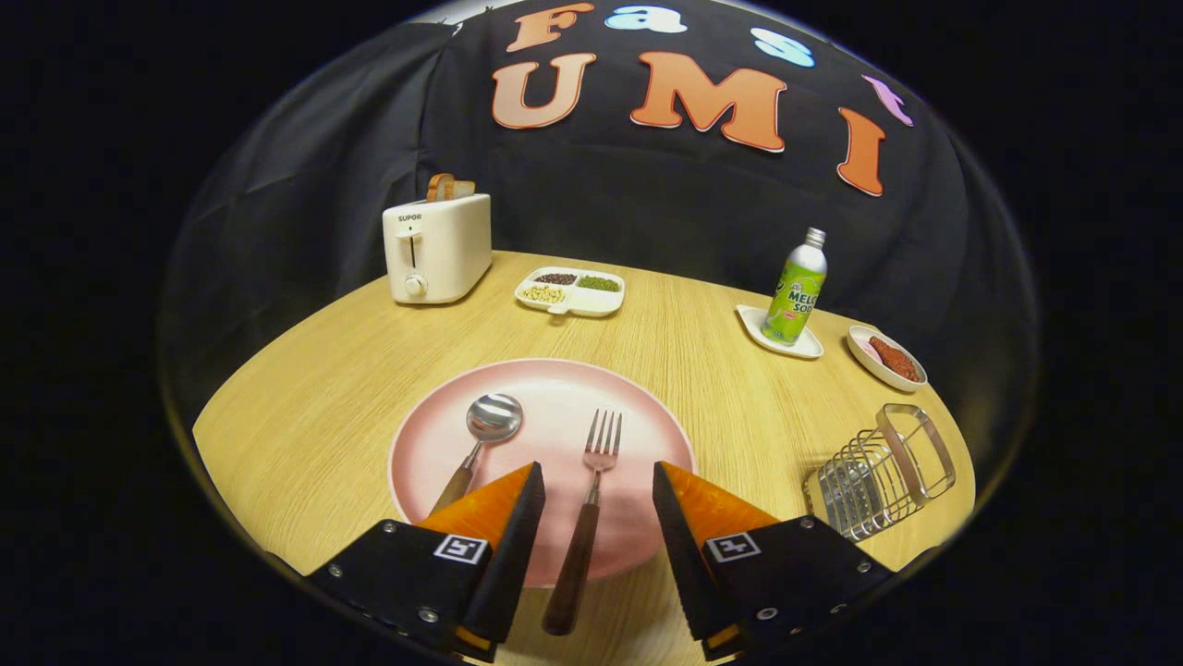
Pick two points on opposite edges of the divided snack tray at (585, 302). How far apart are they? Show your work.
True span ≈ 16.2 cm
Edge pixels: (517, 285), (623, 298)
Span in pixels = sqrt((623 - 517)^2 + (298 - 285)^2) = 107 px
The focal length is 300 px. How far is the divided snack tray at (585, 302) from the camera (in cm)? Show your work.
Depth = focal length * true span / span in pixels = 300 * 16.2 / 107 = 45.4 cm
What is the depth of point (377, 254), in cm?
68.8
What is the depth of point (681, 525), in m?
0.086
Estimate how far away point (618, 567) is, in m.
0.119
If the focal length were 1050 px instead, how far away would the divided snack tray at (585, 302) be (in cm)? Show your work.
Depth = focal length * true span / span in pixels = 1050 * 16.2 / 107 = 159.0 cm
